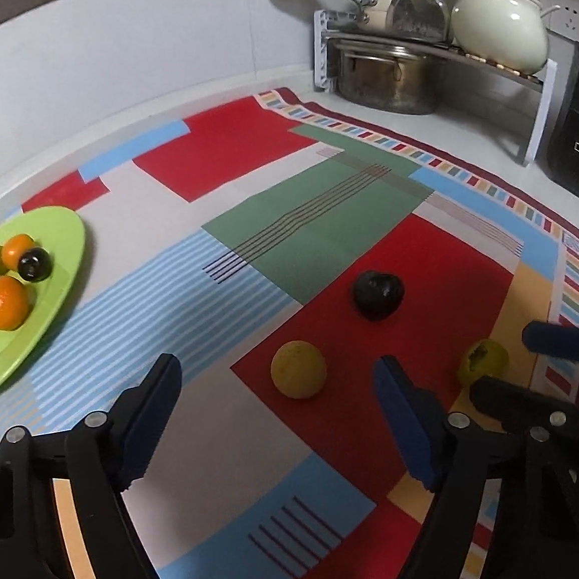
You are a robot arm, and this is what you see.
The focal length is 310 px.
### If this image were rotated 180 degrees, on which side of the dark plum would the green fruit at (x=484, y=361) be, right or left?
Left.

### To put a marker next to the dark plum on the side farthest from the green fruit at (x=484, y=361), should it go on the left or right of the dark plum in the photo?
Left.

